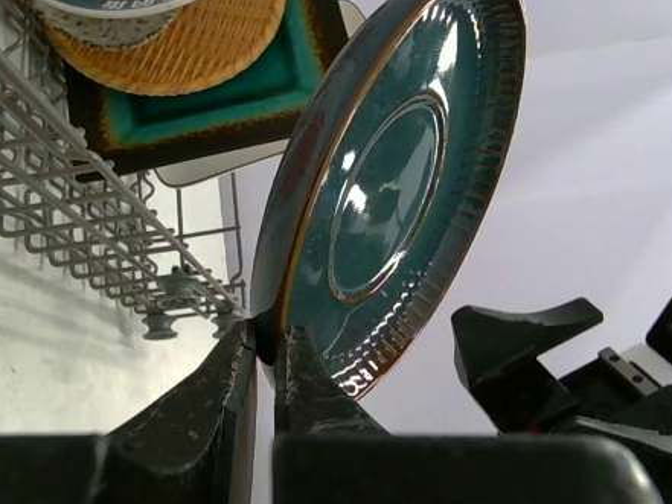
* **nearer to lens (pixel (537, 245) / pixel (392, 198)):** pixel (392, 198)
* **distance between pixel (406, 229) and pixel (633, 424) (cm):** 21
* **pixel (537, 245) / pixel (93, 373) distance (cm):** 73
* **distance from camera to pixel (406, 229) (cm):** 22
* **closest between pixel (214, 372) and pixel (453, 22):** pixel (214, 372)
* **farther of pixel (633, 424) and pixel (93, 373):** pixel (93, 373)
